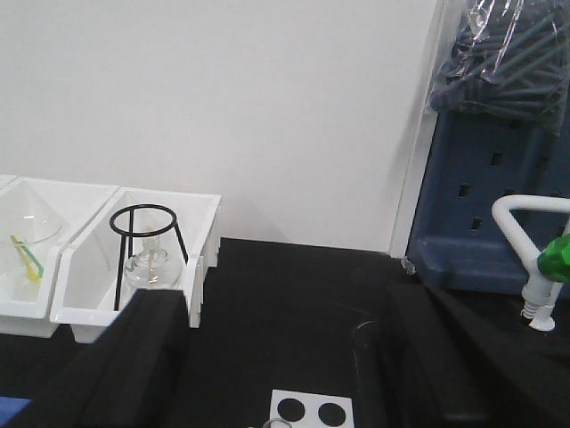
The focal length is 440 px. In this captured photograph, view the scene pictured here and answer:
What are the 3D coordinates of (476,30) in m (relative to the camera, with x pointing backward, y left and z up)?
(-0.551, -0.238, 0.211)

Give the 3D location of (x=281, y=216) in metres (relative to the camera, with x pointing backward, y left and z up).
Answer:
(-0.759, 0.004, -0.027)

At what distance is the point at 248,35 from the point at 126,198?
0.299 metres

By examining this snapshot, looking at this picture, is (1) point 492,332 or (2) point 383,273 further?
(2) point 383,273

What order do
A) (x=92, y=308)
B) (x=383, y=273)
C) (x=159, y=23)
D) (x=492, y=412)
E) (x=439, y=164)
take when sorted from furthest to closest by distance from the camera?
1. (x=383, y=273)
2. (x=439, y=164)
3. (x=159, y=23)
4. (x=92, y=308)
5. (x=492, y=412)

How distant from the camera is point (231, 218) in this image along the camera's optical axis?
2.514ft

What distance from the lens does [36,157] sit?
73.2cm

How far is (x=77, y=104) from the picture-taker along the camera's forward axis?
2.262 feet

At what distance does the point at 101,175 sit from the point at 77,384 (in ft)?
2.366

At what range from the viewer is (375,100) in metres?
0.664

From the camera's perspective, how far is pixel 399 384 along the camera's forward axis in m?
0.095

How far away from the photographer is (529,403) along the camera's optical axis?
6.6cm

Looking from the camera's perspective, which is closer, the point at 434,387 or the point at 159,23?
the point at 434,387

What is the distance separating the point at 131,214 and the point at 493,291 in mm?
531

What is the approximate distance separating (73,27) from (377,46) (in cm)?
43.6

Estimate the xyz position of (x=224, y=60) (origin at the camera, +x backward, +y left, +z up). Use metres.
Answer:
(-0.649, 0.086, 0.206)

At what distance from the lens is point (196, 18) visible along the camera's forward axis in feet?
2.054

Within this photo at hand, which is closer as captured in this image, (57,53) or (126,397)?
(126,397)

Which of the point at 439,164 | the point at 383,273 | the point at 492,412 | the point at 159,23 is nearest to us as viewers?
the point at 492,412

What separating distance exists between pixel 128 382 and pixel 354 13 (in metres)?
0.623

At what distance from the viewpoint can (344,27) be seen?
24.48 inches

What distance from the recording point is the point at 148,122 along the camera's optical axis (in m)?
0.696

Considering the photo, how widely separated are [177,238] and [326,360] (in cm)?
24.7
